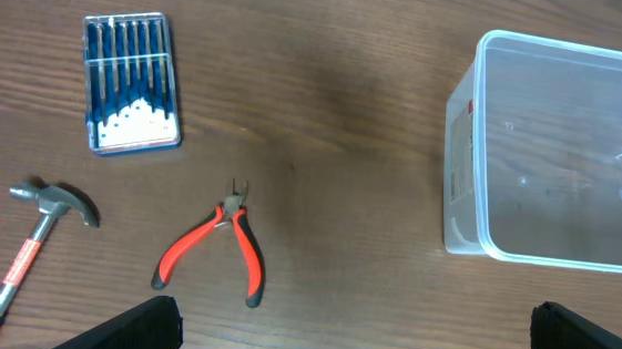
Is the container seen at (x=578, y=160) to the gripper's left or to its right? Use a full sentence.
The side of the gripper that the container seen at (x=578, y=160) is on is the right.
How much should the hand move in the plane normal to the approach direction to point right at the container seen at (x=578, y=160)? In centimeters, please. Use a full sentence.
To line the gripper up with the container seen at (x=578, y=160) in its own frame, it should move 24 centimeters to the right and 7 centimeters down.
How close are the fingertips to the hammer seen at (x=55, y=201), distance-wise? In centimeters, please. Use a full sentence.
The hammer seen at (x=55, y=201) sits 31 centimeters from the gripper's fingertips.
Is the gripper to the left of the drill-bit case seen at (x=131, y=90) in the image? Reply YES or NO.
NO
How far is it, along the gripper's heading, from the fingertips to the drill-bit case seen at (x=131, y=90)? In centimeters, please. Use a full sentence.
Depth-wise, along the approach, the drill-bit case seen at (x=131, y=90) lies in front of the fingers by 26 centimeters.
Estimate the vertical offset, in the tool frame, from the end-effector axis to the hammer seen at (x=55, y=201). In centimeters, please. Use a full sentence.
In the tool frame, the vertical correction needed to align with the hammer seen at (x=55, y=201) is 6 centimeters down.
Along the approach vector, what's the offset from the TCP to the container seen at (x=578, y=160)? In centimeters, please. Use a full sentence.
The approach-axis offset between the TCP and the container seen at (x=578, y=160) is 29 centimeters.
